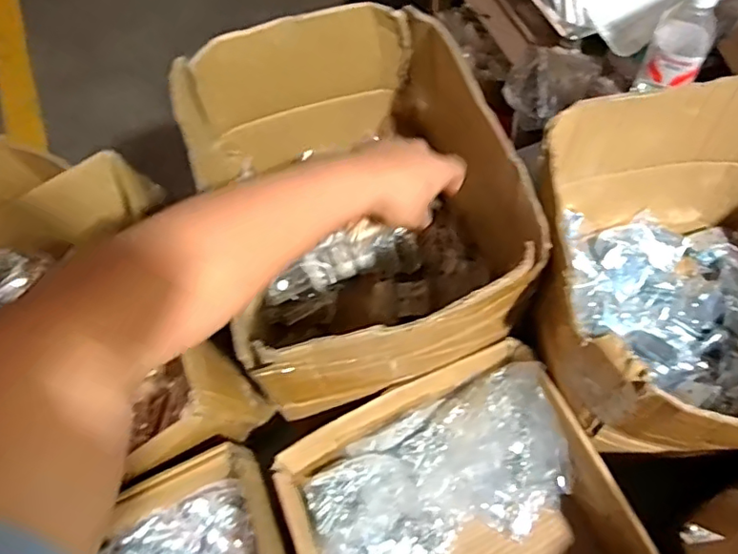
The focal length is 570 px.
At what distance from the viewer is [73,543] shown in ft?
0.90

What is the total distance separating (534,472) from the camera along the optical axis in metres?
0.51

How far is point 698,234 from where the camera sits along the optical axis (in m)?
0.65

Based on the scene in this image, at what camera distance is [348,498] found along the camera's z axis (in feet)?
1.70

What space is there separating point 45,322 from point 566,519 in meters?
0.47

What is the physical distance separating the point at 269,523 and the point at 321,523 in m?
0.05

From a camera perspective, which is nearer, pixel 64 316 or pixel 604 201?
pixel 64 316

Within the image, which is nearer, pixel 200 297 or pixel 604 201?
pixel 200 297

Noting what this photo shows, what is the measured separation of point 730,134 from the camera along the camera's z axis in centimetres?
52.7

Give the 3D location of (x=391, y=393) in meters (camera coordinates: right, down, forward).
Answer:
(0.024, 0.101, 0.503)

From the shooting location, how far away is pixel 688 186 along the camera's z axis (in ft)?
1.97

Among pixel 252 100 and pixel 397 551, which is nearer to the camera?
pixel 397 551

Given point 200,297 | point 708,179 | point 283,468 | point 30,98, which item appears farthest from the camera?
point 30,98

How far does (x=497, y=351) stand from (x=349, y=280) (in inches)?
8.38

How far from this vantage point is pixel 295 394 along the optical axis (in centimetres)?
48.0

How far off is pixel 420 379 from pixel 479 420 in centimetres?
6.4

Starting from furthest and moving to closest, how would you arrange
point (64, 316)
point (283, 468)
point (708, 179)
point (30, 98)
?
point (30, 98)
point (708, 179)
point (283, 468)
point (64, 316)

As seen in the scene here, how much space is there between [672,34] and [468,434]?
51.5cm

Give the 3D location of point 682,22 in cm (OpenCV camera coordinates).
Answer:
(36.6, -29.6, 60.3)

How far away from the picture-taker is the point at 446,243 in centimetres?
67.1

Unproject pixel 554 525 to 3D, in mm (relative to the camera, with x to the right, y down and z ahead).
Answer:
(181, 239, 533)

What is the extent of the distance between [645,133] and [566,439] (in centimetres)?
30.4

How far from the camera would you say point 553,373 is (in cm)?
47.7
